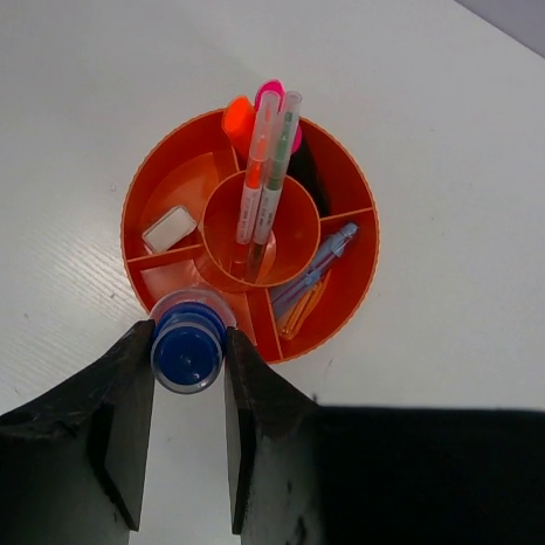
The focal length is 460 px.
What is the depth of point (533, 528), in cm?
2.9
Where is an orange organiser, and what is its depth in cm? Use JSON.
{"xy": [191, 170], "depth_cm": 32.4}
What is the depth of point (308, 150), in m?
0.273
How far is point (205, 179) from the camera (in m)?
0.326
